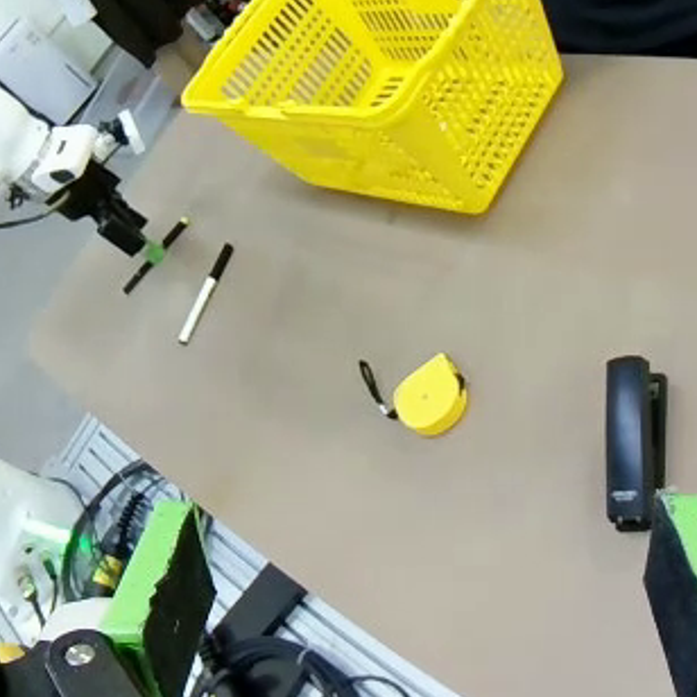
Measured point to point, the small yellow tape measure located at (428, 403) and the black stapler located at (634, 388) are 0.190 m apart.
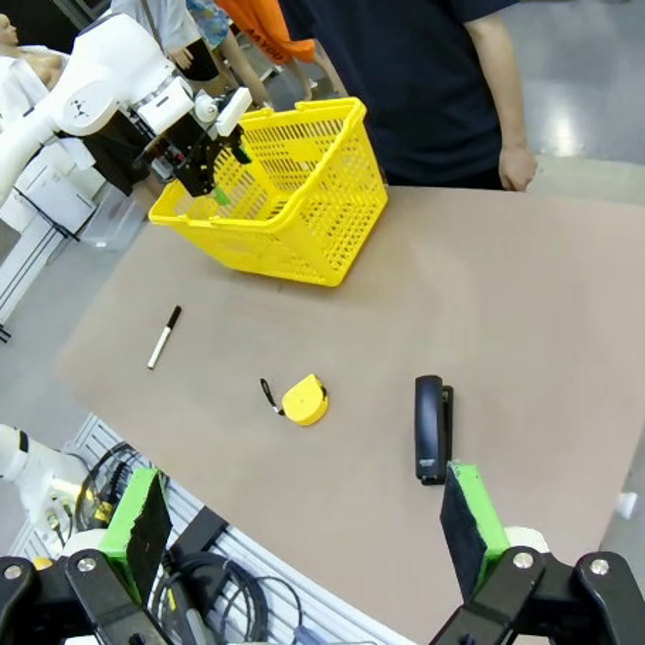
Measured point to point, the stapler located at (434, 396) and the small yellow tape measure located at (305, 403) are 0.191 m apart.
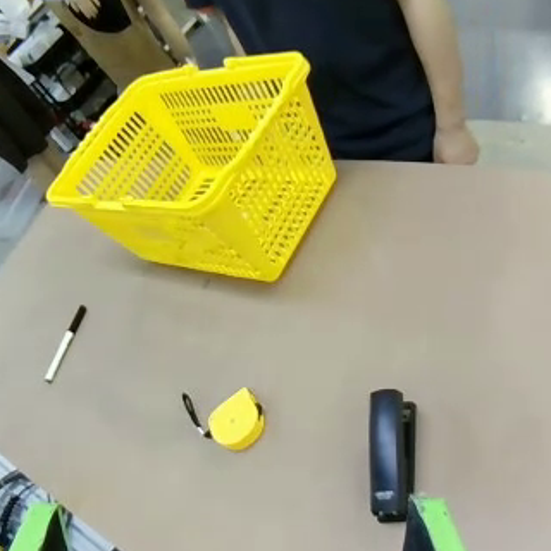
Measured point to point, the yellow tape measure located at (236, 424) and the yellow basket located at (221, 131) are 0.457 m apart.
